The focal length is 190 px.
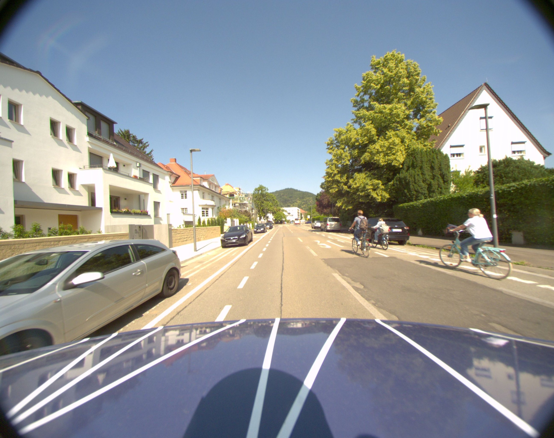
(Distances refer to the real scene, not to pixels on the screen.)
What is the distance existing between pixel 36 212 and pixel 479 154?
36863mm

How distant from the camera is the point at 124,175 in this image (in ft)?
56.9

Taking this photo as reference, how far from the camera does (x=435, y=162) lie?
49.1 feet

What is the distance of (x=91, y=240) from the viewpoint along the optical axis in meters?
7.63

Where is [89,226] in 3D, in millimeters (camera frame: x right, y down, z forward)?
(-12602, 373, 12964)

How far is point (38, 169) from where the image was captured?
10.8 meters

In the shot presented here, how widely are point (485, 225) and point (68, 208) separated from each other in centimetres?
1778

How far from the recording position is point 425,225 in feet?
46.9

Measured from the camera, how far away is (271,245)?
13.7 metres

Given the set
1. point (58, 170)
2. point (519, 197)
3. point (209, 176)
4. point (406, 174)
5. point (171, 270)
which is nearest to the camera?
point (171, 270)

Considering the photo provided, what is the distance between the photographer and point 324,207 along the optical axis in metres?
43.9

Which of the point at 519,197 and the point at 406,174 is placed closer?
the point at 519,197

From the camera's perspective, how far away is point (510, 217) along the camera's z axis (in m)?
8.88

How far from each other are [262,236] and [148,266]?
18912 millimetres

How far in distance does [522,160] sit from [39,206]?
34169 millimetres

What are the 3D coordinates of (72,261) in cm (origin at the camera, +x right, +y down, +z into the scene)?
(-297, 58, 282)

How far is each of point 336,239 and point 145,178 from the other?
19.3 m

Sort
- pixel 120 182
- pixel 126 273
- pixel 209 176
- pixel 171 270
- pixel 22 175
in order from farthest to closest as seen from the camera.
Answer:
pixel 209 176 > pixel 120 182 > pixel 22 175 > pixel 171 270 > pixel 126 273

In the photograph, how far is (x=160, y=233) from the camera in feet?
41.6

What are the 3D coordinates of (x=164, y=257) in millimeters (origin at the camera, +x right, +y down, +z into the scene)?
(-2659, 851, 4560)

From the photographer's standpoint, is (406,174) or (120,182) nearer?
(120,182)

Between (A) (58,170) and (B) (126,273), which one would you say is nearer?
(B) (126,273)

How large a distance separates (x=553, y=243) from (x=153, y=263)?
13804 millimetres
